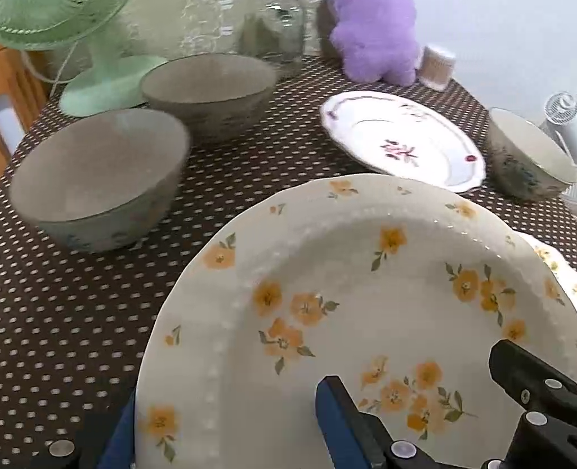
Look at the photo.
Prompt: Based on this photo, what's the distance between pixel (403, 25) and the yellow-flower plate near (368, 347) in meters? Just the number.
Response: 0.479

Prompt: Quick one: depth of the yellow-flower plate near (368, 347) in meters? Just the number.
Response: 0.134

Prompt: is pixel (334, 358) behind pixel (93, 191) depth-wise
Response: no

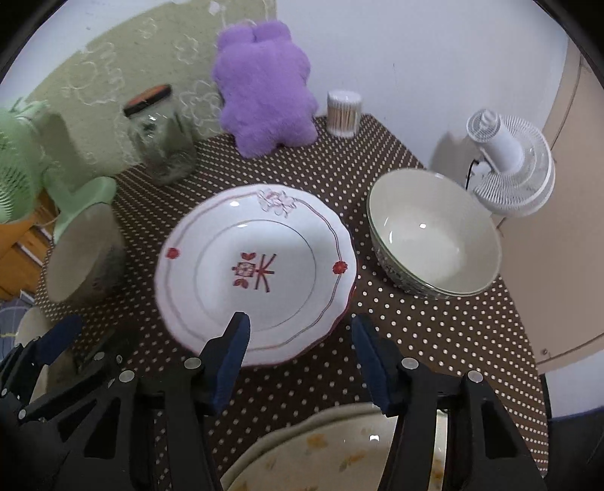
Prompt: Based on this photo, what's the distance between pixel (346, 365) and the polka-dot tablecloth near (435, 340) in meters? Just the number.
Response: 0.085

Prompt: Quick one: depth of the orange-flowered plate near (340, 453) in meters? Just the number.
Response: 0.097

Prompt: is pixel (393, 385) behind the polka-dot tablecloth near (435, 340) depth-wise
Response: no

